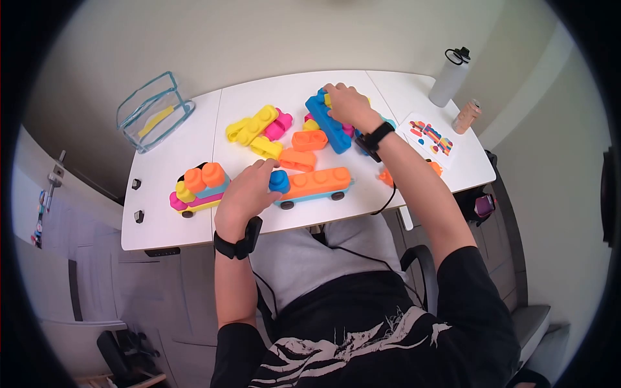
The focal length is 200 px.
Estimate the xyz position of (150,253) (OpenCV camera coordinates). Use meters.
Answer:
(-0.518, 0.177, 0.443)

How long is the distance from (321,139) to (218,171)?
277mm

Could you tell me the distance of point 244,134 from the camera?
1.605ft

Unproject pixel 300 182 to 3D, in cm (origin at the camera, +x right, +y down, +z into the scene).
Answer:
(-3.0, -3.2, 42.2)

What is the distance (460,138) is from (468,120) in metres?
0.088

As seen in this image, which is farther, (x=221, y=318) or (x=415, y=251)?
(x=415, y=251)

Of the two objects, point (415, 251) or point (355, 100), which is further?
point (415, 251)

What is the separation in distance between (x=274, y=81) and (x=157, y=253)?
732 millimetres

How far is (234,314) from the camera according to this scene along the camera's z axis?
1.009ft

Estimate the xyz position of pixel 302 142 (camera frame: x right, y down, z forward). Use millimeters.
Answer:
(-32, -136, 483)

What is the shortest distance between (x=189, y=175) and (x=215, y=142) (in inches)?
9.35

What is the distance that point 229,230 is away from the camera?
27.3 centimetres

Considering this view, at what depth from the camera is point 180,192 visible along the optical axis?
372 mm

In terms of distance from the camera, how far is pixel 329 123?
1.641 ft

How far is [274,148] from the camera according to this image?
1.617 ft

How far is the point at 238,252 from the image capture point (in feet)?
0.966

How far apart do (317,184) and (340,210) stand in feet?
0.300

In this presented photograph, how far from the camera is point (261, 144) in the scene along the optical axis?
498 millimetres

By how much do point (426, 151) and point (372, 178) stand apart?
0.777 feet

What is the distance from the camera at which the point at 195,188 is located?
1.196 ft
